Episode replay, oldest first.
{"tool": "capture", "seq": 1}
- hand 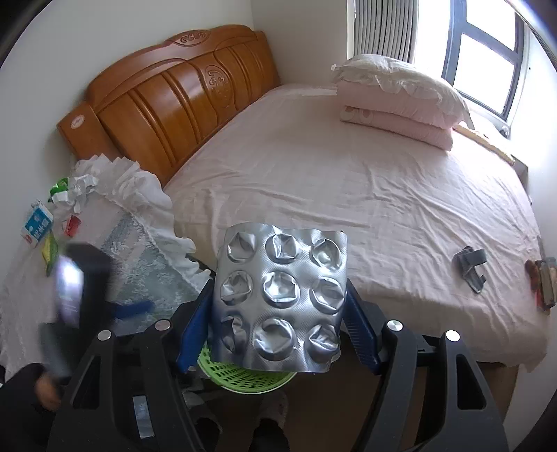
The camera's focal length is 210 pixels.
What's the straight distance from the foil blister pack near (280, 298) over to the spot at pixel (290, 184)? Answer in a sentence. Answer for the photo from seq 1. It's about 26.7 inches.
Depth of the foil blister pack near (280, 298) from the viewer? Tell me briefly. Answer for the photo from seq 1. About 3.5 inches from the camera.
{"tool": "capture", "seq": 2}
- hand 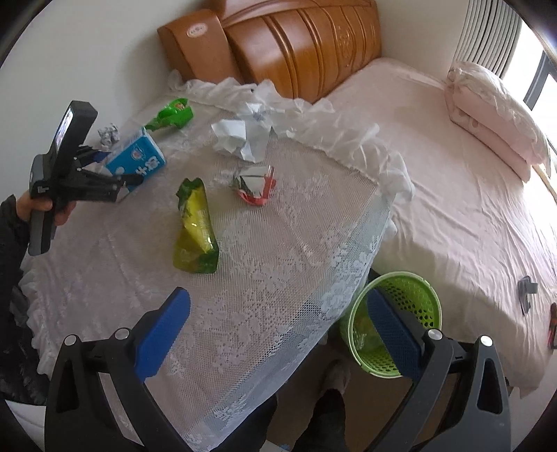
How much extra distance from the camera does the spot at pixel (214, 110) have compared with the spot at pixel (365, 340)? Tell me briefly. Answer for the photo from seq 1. Around 34.2 inches deeper.
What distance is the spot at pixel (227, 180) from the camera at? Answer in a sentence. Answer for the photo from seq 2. I'd estimate 10.6 inches.
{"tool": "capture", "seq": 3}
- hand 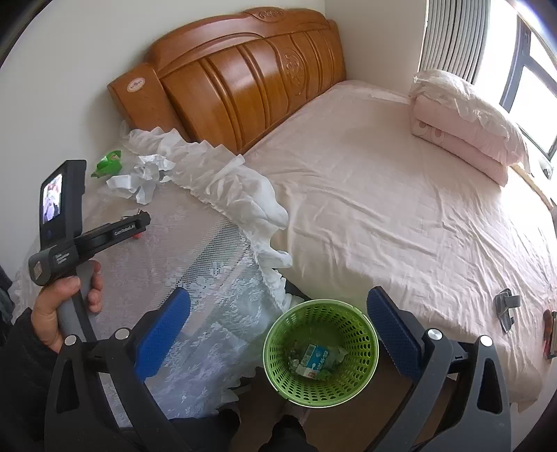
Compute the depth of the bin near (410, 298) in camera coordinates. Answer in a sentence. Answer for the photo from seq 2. I'd say 20.6 inches.
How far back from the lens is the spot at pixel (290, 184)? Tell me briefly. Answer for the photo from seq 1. Depth: 29.1 inches.
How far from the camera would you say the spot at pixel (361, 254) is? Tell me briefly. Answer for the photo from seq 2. 9.0 inches or so.
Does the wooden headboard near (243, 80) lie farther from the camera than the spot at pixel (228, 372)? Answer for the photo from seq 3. Yes
